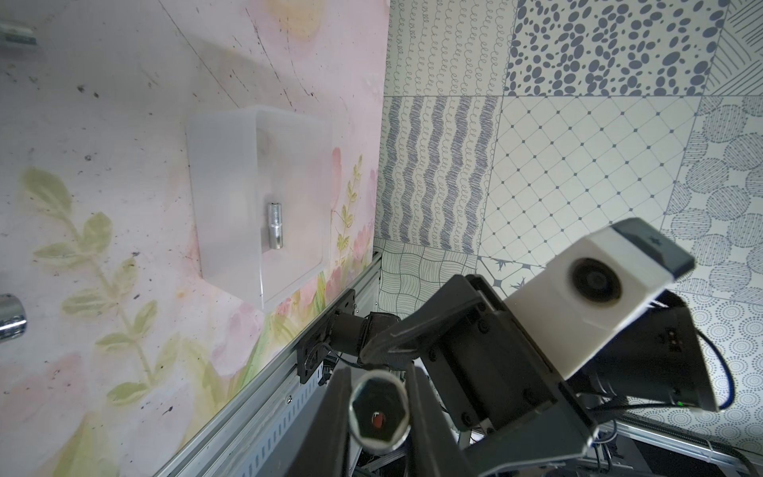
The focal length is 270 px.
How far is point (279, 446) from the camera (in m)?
0.386
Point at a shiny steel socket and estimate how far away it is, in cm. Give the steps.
Position in the image: (274, 207)
Edge pixels: (274, 202), (276, 249)
Apparent span = √((276 − 274)² + (249 − 202)²) = 47 px
Physical span ≈ 4.9 cm
Distance from the camera = focal length × physical span ÷ apparent span = 270 × 4.9 ÷ 47 = 28.1 cm
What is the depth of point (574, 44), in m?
0.543
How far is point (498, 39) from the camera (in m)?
0.584
